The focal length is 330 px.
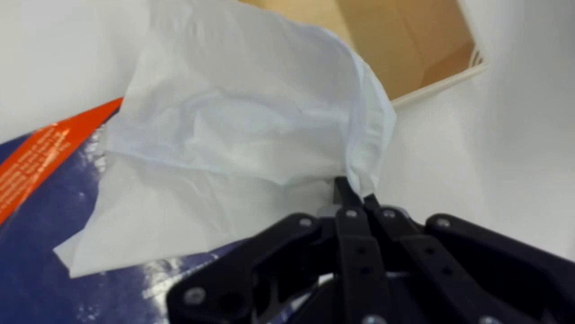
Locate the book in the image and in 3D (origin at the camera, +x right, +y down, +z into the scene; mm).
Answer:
[45,270], at (-137, 60, 184)

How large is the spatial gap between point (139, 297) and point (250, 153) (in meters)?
0.107

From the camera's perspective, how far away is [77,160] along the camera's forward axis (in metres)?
0.190

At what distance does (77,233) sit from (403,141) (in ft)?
0.738

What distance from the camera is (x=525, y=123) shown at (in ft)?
0.854

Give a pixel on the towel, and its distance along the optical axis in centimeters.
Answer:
(233,135), 16.6 centimeters

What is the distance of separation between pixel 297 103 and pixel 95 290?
15.4 cm

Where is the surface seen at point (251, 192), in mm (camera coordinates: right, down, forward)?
(-20, 15, 172)

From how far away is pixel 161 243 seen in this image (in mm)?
185

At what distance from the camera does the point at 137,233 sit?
18.6 centimetres

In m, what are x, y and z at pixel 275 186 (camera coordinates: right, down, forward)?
(-0.007, 0.012, 0.169)

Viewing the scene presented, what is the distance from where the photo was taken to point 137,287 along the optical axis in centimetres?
18.9

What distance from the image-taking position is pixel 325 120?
0.513 feet

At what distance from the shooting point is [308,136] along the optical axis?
15.9 cm

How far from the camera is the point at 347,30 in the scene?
0.820 ft

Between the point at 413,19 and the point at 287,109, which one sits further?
the point at 413,19

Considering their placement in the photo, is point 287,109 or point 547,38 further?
point 547,38

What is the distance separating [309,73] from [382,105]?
0.037 meters

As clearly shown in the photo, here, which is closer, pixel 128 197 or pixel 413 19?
pixel 128 197
